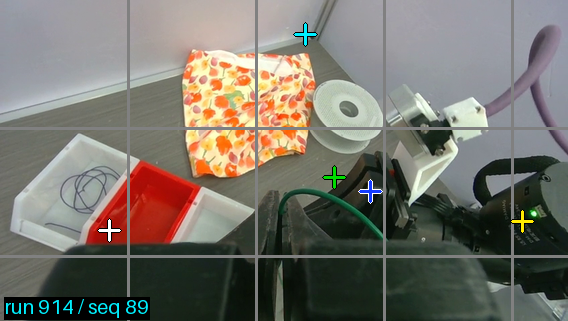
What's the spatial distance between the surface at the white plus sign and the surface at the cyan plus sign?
83.3 cm
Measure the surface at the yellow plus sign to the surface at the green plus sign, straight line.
54.3 cm
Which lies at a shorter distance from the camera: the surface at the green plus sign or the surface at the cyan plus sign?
the surface at the green plus sign
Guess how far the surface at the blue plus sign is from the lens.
20.3 cm
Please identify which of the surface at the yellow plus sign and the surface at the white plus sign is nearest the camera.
the surface at the yellow plus sign
